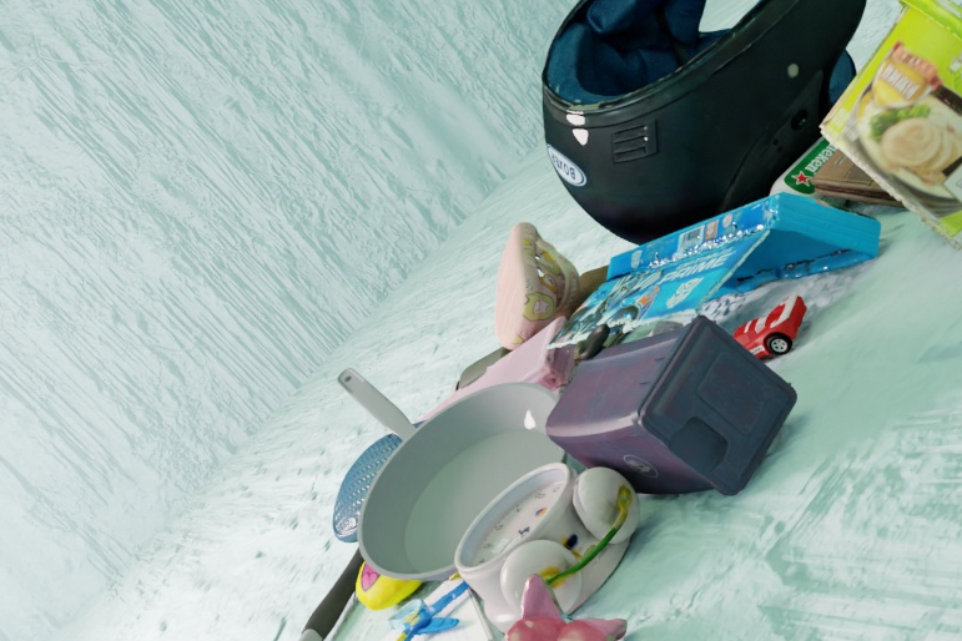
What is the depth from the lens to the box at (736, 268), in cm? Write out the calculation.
Edge pixels: (559, 334), (880, 233)
Real size across the view ≈ 25.9 cm
Size in pixels = √((880 - 559)² + (334 - 233)²) = 337 px
Focal length ≈ 1140 px
Depth = focal length × real size / size in pixels = 1140 × 25.9 / 337 = 87.6 cm
